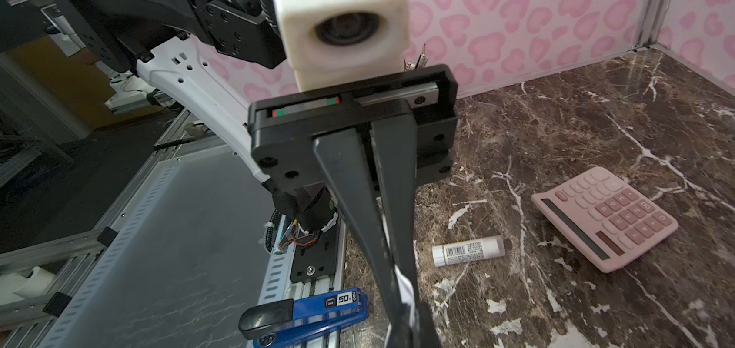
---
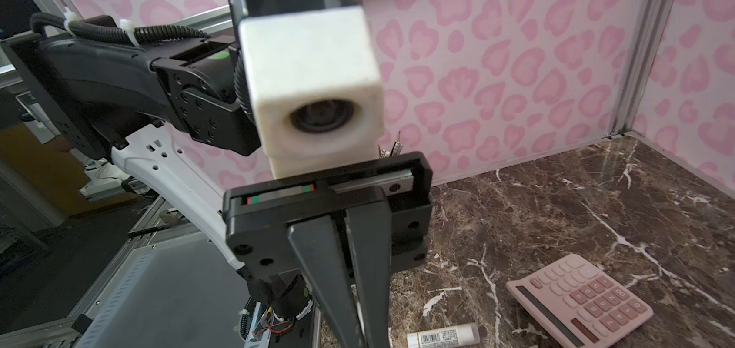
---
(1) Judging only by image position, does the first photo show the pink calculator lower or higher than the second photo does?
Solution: Higher.
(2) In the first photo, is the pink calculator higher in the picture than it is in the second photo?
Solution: Yes.
